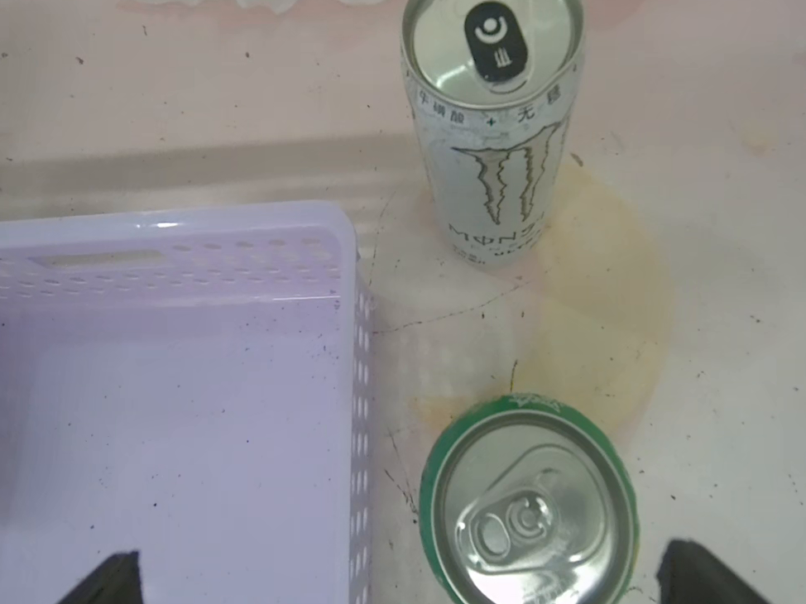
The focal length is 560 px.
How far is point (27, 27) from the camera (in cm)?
39.6
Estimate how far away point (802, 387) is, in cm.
25.6
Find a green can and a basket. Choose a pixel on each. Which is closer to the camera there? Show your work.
Green can: at (525, 505), depth ~ 15.6 cm
Basket: at (67, 390), depth ~ 31.0 cm
Comparison: 15.6 < 31.0
Closer: green can
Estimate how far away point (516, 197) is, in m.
0.210
